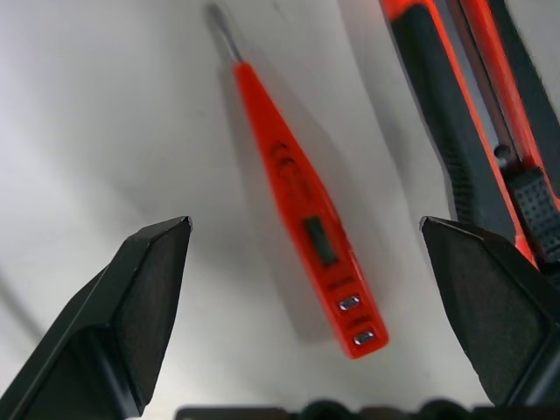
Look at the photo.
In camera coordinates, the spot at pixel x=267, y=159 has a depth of 10.7 centimetres.
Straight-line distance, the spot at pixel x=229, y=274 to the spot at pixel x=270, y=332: 2.7 centimetres.
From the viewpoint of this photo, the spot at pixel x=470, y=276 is 7.8 centimetres away.
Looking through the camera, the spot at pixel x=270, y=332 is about 12.4 centimetres away.
